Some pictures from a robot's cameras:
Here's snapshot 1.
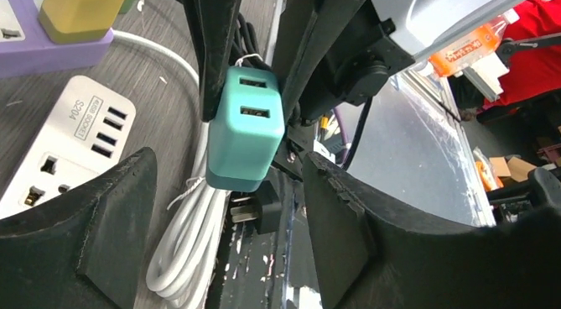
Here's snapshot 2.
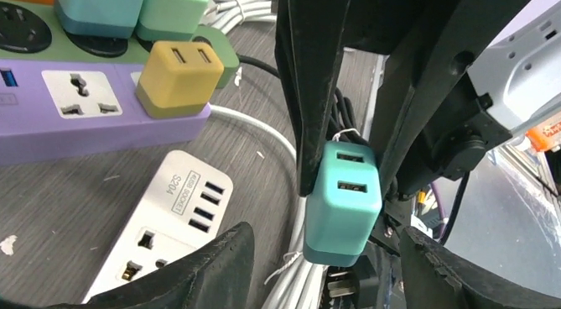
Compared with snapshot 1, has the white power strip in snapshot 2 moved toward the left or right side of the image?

right

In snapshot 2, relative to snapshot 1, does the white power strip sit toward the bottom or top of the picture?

bottom

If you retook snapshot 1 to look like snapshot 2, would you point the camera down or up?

up

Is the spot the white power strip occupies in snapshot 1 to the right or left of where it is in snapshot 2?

left

